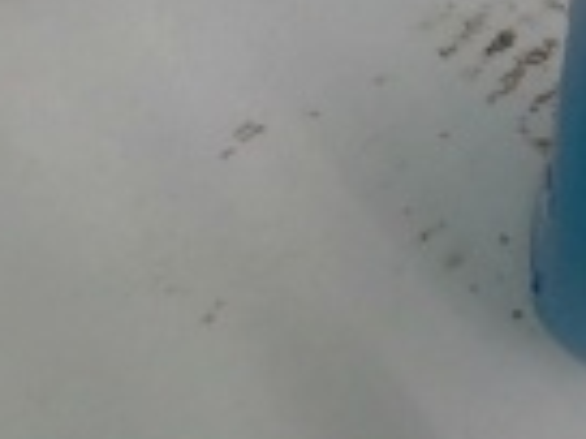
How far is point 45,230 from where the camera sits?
28.5cm

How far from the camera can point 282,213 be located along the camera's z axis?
0.272 m

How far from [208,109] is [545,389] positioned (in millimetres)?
130

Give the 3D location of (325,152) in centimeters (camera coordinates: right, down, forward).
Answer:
(0.9, -2.0, 27.8)

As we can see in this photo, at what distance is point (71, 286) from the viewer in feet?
0.901

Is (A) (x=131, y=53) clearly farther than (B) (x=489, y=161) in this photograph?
Yes

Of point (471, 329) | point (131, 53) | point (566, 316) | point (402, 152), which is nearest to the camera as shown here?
point (566, 316)

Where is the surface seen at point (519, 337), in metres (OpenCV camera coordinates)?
(0.057, 0.030, 0.244)

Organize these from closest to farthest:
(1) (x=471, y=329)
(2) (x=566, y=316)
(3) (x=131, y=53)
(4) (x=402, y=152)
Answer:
(2) (x=566, y=316)
(1) (x=471, y=329)
(4) (x=402, y=152)
(3) (x=131, y=53)

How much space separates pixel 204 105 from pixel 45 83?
0.058 meters

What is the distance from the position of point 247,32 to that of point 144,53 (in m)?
0.035

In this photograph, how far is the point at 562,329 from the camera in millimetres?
228

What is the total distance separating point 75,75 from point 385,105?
0.345 ft

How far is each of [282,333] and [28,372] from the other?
0.074 m

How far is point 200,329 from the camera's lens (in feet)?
0.856

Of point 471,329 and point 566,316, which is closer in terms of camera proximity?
point 566,316

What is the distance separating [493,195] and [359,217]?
0.037m

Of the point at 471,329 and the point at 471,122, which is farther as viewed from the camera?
the point at 471,122

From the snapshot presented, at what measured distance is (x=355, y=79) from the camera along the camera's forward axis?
288 millimetres

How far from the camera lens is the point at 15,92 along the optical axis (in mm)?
311

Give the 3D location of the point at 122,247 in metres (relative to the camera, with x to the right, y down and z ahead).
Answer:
(-0.051, 0.008, 0.277)

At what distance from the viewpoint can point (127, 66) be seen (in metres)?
0.307

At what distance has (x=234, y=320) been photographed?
0.853 ft
